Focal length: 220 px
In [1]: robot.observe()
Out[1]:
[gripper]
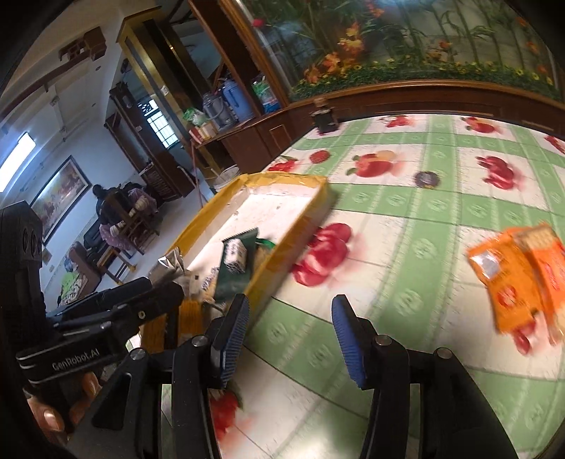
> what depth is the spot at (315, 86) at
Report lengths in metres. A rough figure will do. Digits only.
1.03
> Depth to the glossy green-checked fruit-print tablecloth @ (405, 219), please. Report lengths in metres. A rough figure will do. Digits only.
0.21
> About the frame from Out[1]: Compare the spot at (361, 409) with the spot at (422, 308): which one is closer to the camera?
spot at (361, 409)
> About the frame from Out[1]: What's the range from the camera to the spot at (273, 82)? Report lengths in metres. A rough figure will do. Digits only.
1.10
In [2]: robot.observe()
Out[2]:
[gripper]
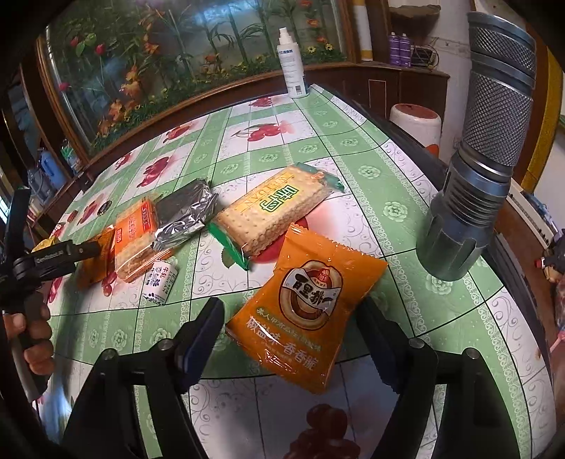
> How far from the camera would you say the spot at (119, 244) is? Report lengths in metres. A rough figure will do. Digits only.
0.17
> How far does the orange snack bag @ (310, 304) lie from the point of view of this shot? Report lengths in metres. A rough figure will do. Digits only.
0.11
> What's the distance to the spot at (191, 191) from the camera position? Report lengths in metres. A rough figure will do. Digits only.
0.19
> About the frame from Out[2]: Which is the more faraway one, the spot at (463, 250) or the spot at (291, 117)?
spot at (291, 117)
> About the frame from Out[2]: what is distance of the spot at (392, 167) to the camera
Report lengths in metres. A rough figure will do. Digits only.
0.19
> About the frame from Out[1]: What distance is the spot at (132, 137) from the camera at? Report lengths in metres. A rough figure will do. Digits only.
3.21
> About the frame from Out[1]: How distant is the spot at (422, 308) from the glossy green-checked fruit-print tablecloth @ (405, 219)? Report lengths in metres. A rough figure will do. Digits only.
0.10
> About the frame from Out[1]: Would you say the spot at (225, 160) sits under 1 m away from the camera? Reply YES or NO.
NO
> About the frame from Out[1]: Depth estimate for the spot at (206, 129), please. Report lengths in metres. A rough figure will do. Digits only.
1.60
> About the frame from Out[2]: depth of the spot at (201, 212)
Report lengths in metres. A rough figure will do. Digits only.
0.17
